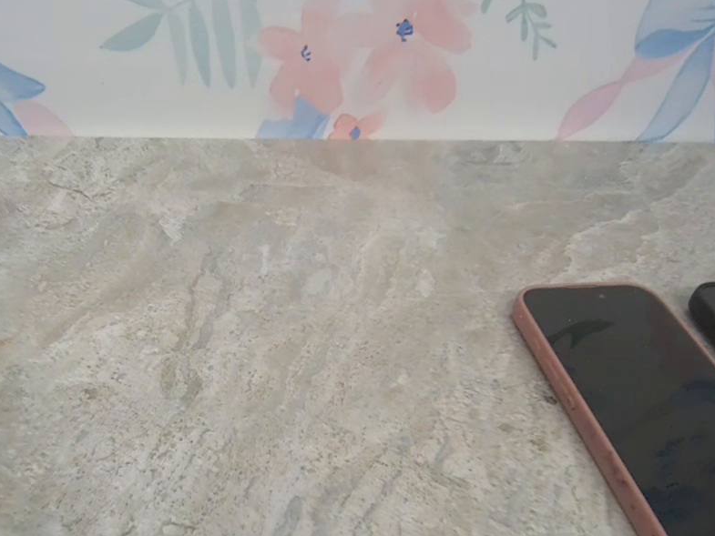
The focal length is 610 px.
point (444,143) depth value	45.3 centimetres
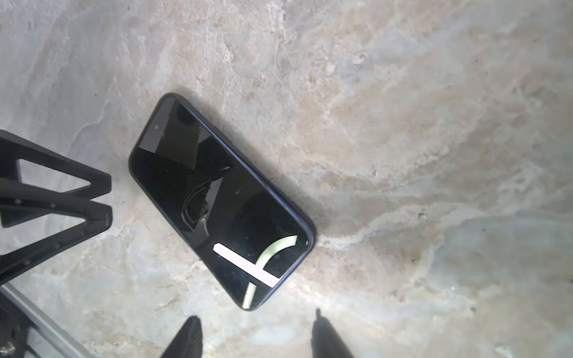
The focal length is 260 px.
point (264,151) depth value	17.6 centimetres
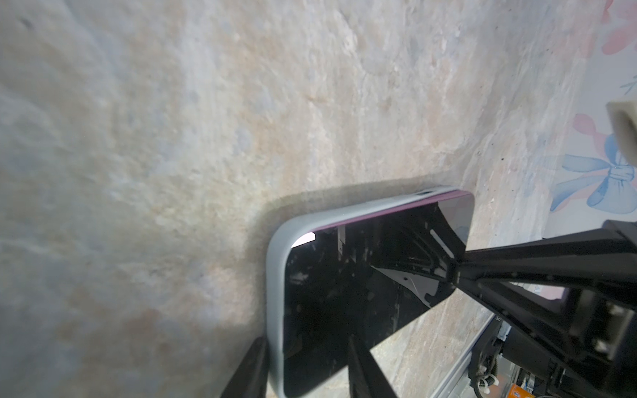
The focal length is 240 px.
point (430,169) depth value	15.4 centimetres
